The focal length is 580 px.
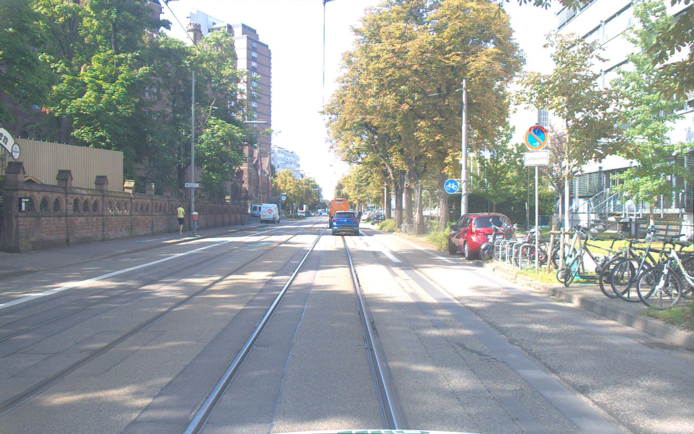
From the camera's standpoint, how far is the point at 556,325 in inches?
324

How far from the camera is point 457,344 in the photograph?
6.68m

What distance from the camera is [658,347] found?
699 cm

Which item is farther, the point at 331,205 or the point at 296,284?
the point at 331,205

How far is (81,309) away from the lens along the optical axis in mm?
9121

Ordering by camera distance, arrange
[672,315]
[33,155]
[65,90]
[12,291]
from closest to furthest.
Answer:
[672,315], [12,291], [33,155], [65,90]

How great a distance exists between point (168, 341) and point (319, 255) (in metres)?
13.4

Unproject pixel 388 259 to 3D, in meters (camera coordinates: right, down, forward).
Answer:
(1.15, 1.40, 18.60)

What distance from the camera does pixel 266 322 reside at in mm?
8053

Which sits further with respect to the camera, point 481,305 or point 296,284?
point 296,284

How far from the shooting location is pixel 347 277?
13331 mm

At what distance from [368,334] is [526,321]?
8.21ft

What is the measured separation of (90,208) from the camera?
25321 mm

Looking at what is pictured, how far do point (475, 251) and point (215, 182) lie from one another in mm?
43062

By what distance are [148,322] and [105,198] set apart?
796 inches

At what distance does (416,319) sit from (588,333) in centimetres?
228

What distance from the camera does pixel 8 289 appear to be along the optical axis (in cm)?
1193

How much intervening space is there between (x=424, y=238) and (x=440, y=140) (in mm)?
5465

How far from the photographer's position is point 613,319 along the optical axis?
8.92 meters

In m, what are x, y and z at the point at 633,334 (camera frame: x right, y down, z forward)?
(3.75, 1.54, 7.79)

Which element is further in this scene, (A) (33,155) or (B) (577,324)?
(A) (33,155)

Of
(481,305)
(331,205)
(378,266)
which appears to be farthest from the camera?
(331,205)

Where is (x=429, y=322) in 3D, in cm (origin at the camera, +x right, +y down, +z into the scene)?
(107, 143, 806)
